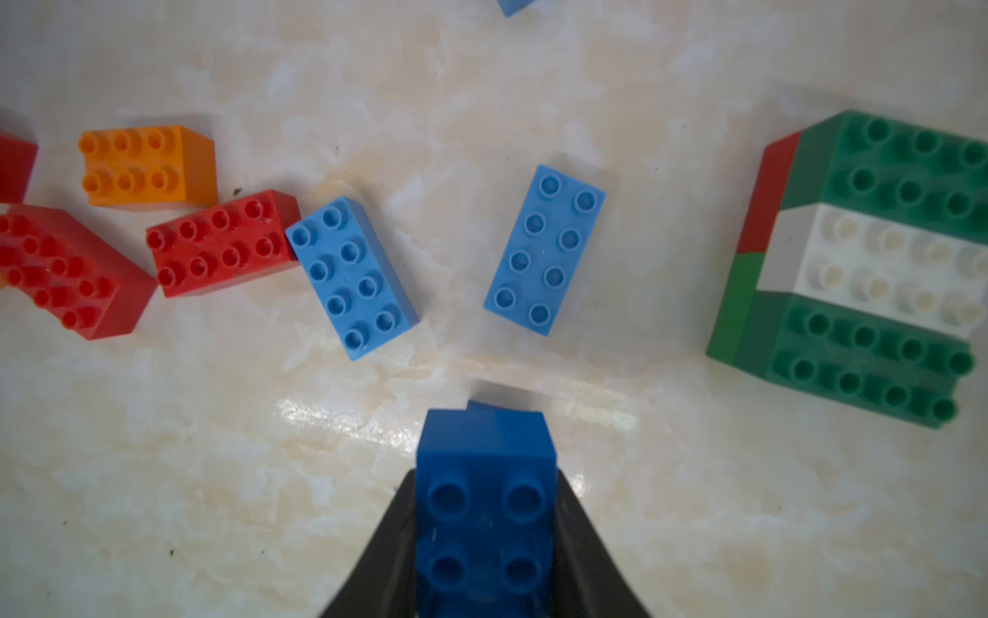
depth from camera for the red studded plastic brick at pixel (224, 245)
Reply in plain English. -> Roughly 16.1 cm from the viewpoint.
How big is the red studded plastic brick at pixel (224, 245) along its longest side? Reply in plain English. -> About 6.8 cm.
Distance of the red studded plastic brick at pixel (224, 245) relative to the green lego brick at pixel (859, 359)? Reply in plain English. -> Best guess: 26.8 cm.
Depth reading at the green lego brick at pixel (859, 359)? Reply in plain English. -> Somewhere near 13.0 cm.
